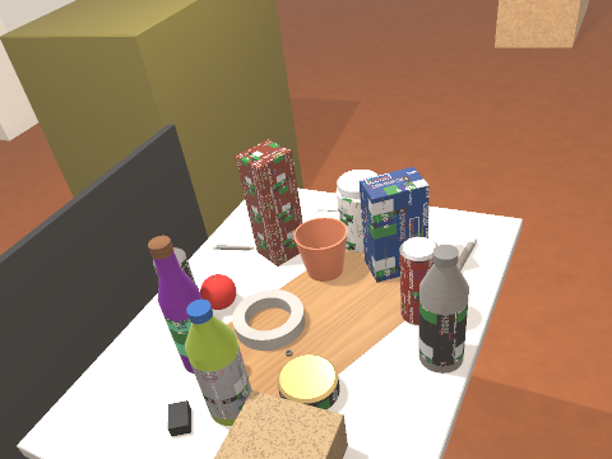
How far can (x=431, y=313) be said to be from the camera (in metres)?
0.720

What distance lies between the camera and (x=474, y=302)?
883 mm

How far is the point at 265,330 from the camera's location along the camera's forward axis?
85.3 centimetres

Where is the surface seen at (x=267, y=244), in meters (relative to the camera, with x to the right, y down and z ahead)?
(-0.071, 0.027, 1.006)

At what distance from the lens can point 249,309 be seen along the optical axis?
2.968 ft

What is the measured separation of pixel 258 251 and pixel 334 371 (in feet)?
1.178

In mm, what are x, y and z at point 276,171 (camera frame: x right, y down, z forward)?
(-50, -94, 925)

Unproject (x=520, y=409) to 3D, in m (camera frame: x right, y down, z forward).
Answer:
(0.582, 0.491, 1.524)

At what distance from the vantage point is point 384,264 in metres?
0.928

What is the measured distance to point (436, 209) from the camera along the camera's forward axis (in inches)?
43.20

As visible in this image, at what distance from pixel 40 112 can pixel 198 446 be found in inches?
58.95

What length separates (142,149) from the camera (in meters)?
1.213

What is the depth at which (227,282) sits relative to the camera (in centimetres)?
92.0

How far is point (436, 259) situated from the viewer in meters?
0.688

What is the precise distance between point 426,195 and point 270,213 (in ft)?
0.840
